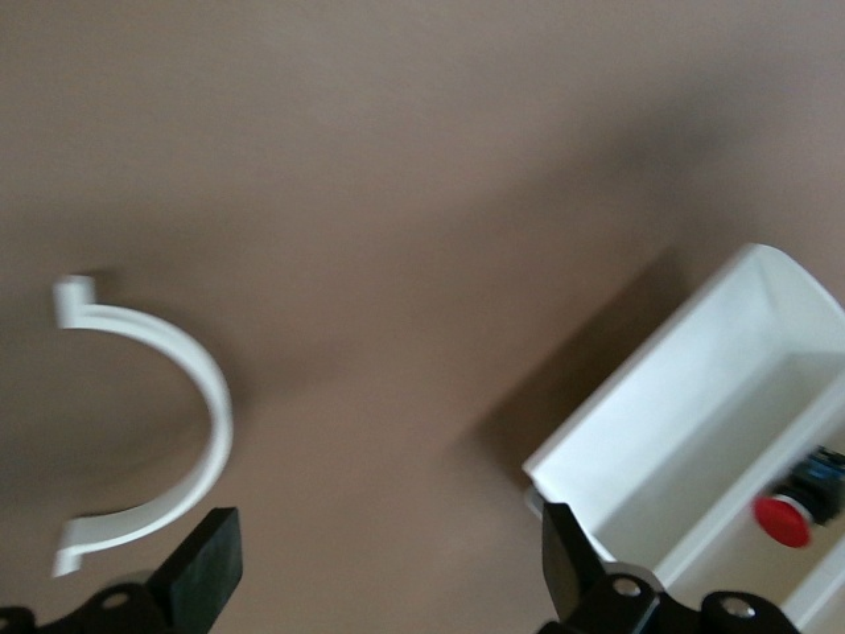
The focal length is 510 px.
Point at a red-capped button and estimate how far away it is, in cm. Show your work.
Position in the image: (779, 514)
Endpoints: (769, 534), (799, 505)
Apparent size = √((799 − 769)² + (534 − 505)²) = 42 px
True size ≈ 3.1 cm
Distance from the camera = focal length × true size ÷ apparent size = 510 × 3.1 ÷ 42 = 37.6 cm
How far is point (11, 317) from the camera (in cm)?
29.2
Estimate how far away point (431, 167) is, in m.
0.36
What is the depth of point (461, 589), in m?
0.51
